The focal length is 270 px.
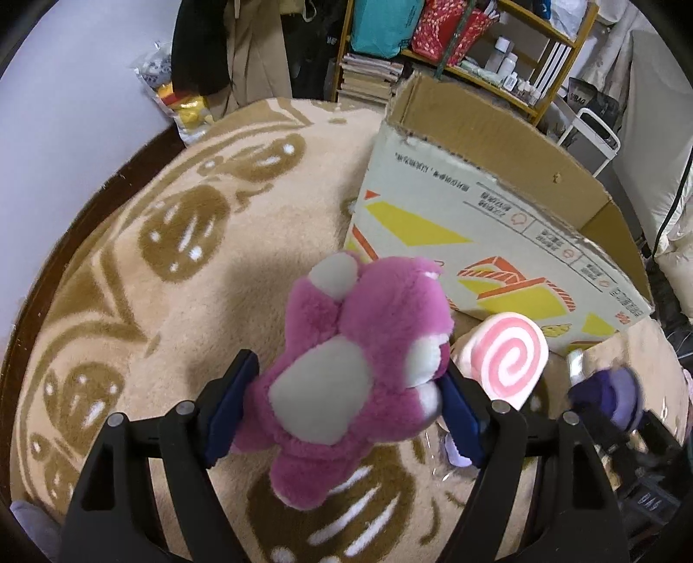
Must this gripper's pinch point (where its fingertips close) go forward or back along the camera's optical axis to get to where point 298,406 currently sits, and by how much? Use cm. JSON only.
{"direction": "back", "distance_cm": 4.8}

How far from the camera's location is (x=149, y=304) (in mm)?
173

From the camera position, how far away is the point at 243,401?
8.9 centimetres

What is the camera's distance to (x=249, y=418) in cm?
8.7

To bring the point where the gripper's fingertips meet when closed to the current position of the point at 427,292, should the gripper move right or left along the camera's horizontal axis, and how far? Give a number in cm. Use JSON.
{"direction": "right", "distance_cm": 2.7}

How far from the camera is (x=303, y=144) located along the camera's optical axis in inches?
10.10

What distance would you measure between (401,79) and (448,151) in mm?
871

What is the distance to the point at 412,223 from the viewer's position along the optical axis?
0.449 feet

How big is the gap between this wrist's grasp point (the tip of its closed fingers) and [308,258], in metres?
0.086

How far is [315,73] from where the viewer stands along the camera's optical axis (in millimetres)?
735

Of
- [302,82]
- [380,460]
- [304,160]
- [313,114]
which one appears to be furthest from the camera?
[302,82]

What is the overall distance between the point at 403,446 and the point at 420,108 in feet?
0.844

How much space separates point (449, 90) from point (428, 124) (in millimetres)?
39

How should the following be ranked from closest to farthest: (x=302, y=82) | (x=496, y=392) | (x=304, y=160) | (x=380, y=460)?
(x=496, y=392), (x=380, y=460), (x=304, y=160), (x=302, y=82)

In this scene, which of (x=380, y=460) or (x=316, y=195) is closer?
(x=380, y=460)

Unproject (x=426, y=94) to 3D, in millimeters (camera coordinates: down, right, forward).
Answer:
(-156, 70, 174)

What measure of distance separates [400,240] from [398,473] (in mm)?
148

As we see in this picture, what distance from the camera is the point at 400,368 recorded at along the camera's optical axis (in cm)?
7.8

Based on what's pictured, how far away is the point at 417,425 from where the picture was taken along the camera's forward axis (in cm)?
7.7

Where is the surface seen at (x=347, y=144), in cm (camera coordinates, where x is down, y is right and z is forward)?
(-15.1, 0.5, 26.6)

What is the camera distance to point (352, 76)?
680 millimetres

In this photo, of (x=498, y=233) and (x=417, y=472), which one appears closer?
(x=498, y=233)

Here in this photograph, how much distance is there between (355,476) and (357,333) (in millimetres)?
111

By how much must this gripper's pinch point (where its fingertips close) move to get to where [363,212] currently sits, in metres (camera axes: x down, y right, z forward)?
(-0.073, 0.011, 0.012)

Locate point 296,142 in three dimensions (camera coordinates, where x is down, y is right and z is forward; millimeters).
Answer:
(-150, -49, 254)

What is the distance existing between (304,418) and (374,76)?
924 millimetres

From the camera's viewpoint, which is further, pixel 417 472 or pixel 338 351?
pixel 417 472
